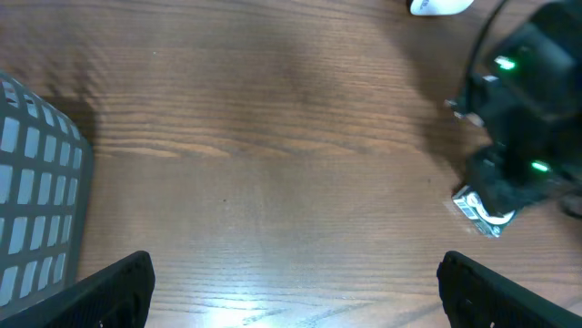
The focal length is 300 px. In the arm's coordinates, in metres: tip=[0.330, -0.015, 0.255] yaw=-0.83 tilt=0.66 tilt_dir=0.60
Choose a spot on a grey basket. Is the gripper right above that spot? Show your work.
Grey basket: pixel (45, 148)
Where the gripper would land: (268, 235)
Offset right in the image: about -0.193 m
Offset up in the image: about 0.073 m
Image right, in the arm's axes = (cos(yaw), sin(yaw)) = (cos(-0.83), sin(-0.83)) = (0.675, -0.738)
Image up, in the arm's axes = (-sin(yaw), cos(yaw)) = (0.738, 0.675)
Move = offset right * image right + offset up * image up = -0.193 * (0.675, -0.738) + 0.073 * (0.738, 0.675) = (-0.076, 0.192) m
New position = tip + move = (0.330, -0.015) + (-0.076, 0.192) = (0.254, 0.177) m
Distance to move = sqrt((-0.076)^2 + 0.192^2) = 0.206 m
Lined up (within 0.02 m)? 0.206 >= 0.02, so no
